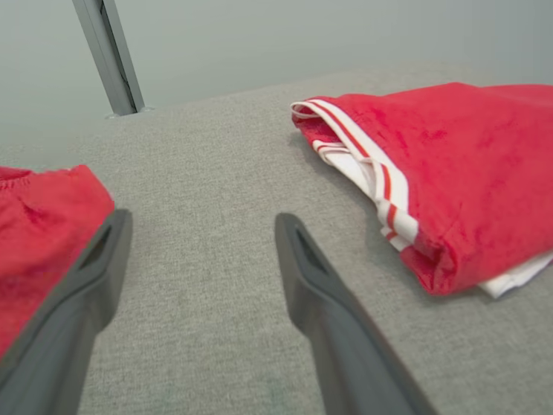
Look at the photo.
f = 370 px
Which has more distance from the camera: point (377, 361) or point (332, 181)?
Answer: Point (332, 181).
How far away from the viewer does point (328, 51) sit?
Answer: 0.692 meters.
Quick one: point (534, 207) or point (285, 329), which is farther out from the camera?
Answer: Point (534, 207).
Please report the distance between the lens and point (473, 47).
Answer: 0.747 meters.
